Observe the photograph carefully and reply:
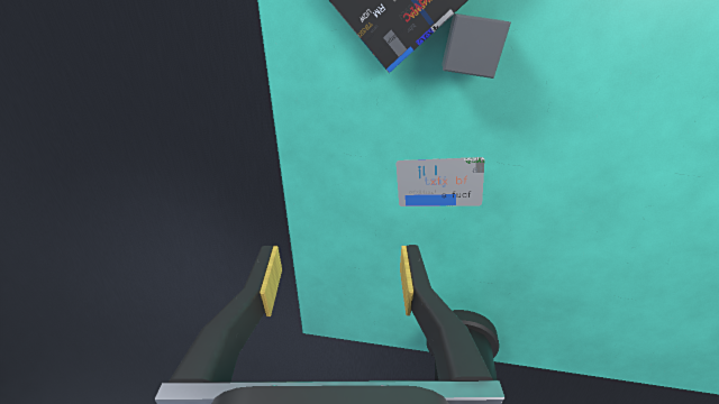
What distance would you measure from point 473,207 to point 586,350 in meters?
0.254

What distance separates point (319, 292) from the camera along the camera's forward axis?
467mm

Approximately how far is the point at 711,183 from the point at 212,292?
187.6 centimetres

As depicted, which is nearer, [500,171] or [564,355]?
[500,171]

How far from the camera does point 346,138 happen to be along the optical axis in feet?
1.154

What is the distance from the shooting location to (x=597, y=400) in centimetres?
165.5

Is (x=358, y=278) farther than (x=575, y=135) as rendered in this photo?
Yes

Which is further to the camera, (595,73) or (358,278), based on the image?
(358,278)

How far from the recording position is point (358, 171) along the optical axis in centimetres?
36.7

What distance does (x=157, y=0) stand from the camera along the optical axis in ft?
3.664

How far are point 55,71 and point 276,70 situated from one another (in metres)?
1.498

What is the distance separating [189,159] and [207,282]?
0.676 meters

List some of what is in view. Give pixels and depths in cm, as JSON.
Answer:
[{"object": "card", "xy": [440, 182], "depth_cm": 35.6}, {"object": "block", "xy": [474, 45], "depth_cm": 25.6}]

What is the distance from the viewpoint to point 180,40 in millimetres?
1168

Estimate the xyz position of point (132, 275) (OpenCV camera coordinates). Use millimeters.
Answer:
(-1200, 388, 1828)

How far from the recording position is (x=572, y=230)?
1.170ft

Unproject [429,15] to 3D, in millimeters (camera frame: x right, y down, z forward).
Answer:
(54, -144, 267)

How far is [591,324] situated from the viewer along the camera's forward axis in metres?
0.412
